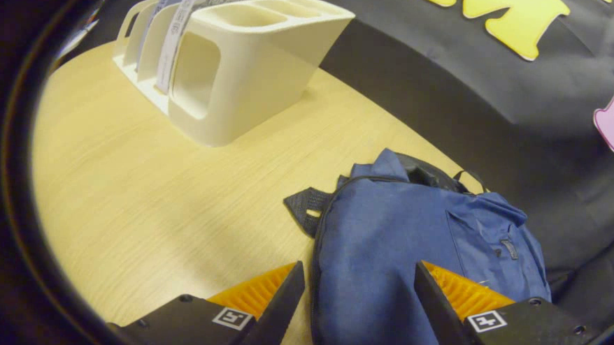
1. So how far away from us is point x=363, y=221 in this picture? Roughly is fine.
~20 centimetres
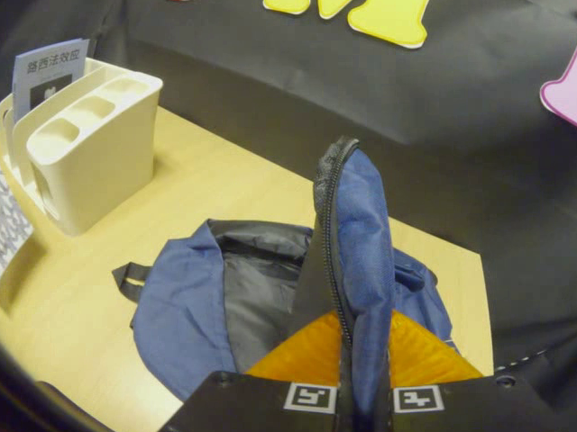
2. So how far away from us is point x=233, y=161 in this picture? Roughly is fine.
~64 centimetres
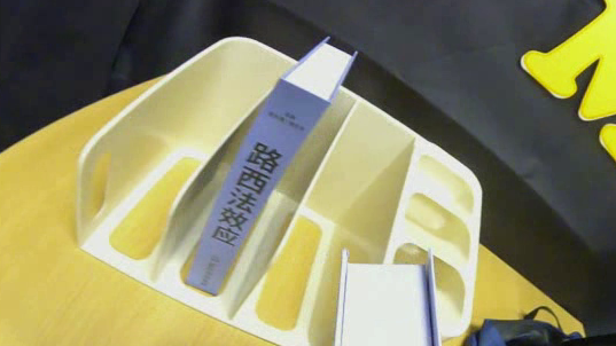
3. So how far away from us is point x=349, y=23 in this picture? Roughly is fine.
~59 centimetres
